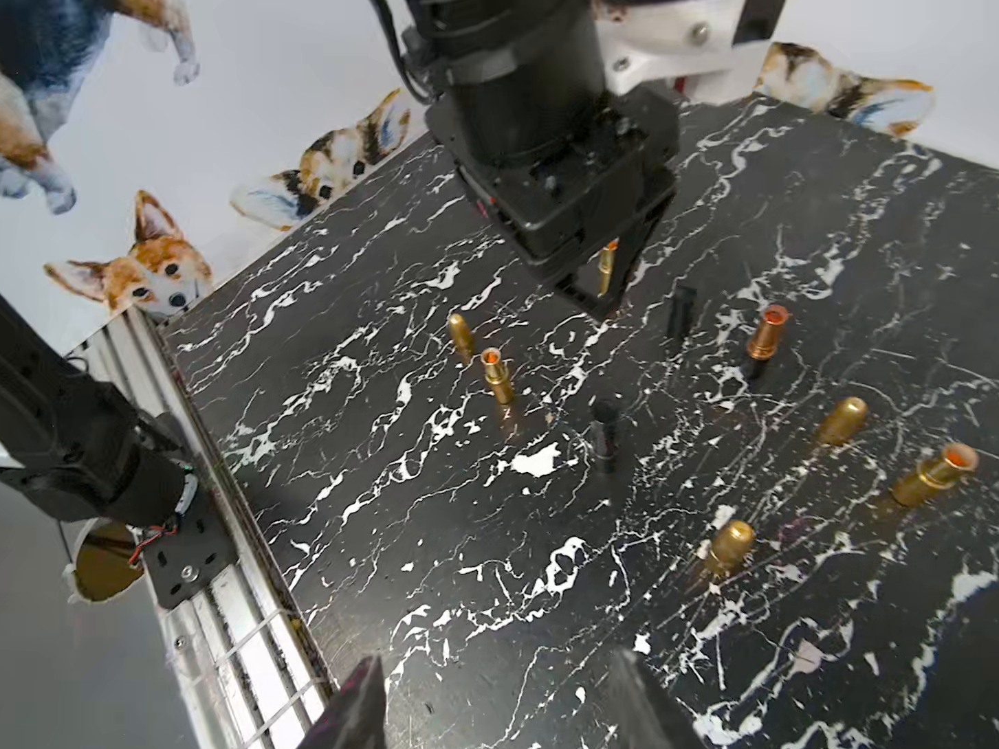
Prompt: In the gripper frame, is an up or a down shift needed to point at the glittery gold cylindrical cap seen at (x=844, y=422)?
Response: down

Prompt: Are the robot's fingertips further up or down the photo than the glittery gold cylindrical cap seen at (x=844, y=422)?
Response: down

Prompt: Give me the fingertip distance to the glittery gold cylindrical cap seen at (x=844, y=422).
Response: 339 mm

